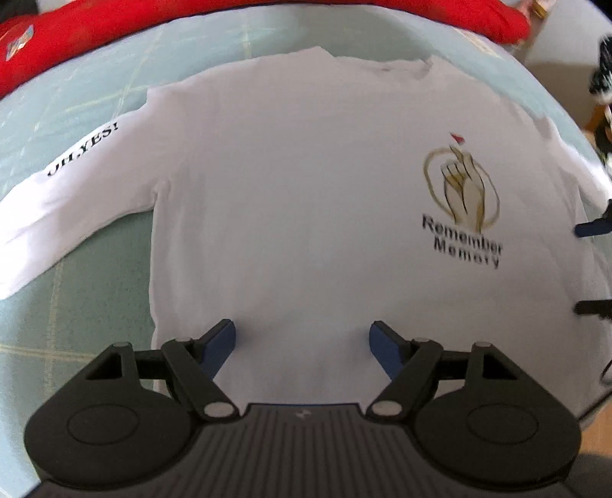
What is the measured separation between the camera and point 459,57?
1.143 feet

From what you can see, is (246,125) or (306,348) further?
(246,125)

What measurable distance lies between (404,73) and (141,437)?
373 millimetres

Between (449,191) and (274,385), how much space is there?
0.187 metres

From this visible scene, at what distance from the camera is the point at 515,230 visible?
19.5 cm

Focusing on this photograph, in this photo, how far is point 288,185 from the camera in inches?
7.37

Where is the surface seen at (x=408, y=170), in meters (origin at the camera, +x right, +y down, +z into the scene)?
(0.080, -0.067, 0.204)

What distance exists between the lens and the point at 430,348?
9.0cm

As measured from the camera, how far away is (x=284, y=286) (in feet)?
0.528

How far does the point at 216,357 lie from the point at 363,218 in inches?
4.87

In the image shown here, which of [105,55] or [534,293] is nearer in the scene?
[534,293]

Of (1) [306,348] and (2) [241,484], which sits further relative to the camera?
(1) [306,348]

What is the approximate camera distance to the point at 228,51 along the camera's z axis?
278mm

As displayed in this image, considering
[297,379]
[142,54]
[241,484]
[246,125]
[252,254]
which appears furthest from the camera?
[142,54]

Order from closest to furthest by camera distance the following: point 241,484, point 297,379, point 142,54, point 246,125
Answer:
1. point 241,484
2. point 297,379
3. point 246,125
4. point 142,54

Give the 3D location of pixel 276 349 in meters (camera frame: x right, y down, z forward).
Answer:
(-0.015, 0.049, 0.147)

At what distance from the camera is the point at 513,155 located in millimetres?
236

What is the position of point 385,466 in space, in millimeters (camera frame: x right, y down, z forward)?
(15, 40, 42)

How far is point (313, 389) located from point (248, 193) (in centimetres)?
12.6

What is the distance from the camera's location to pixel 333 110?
22.5 centimetres

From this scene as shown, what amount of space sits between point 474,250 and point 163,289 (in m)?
0.211

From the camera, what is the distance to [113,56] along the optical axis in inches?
11.29
